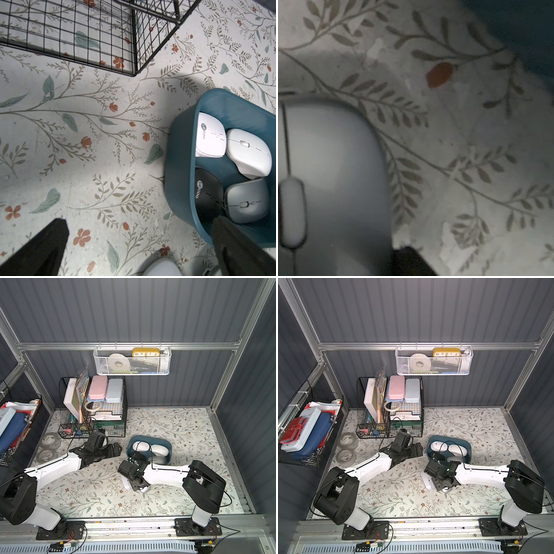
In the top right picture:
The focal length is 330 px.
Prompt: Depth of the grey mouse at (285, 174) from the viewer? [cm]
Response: Roughly 7.7 cm

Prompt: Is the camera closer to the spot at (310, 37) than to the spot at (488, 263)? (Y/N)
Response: Y

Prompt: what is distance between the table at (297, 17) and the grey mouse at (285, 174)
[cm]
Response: Roughly 4.7 cm

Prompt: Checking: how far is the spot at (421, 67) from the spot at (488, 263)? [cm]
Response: Roughly 7.9 cm

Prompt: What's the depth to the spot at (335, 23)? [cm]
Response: Roughly 10.1 cm

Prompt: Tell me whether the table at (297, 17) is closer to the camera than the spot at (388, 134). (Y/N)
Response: Y

